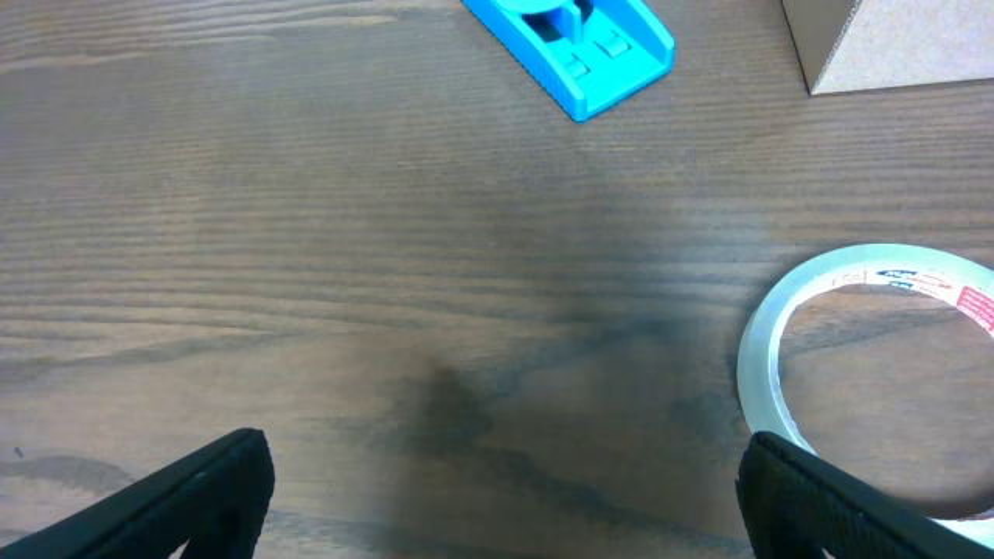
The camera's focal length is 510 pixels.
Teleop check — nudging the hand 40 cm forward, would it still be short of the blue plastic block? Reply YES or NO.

NO

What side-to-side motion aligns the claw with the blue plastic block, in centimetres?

Right: 4.3 cm

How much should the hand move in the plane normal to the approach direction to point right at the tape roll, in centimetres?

Right: 13.6 cm, up: 0.4 cm

